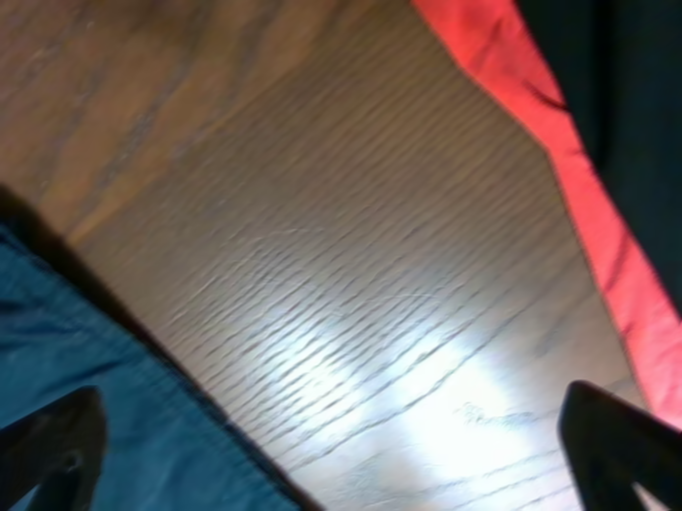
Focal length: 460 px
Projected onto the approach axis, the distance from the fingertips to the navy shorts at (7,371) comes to 11 cm.
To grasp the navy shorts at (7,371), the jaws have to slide left.
